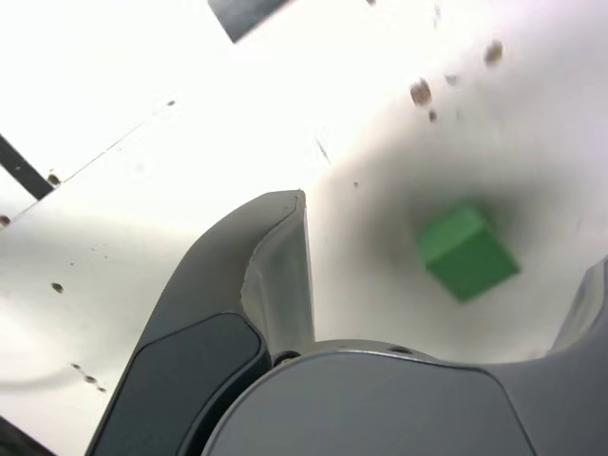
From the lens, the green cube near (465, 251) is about 8 in away.
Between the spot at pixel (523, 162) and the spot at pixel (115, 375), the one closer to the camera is the spot at pixel (523, 162).
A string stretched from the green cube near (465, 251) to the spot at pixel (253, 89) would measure 6 in.
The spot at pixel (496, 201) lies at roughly 9 in from the camera.
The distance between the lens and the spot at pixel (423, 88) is 8 in.
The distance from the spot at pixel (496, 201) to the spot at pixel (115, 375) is 15 in.
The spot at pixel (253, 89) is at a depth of 8 in.
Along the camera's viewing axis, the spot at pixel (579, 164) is 8 in out.
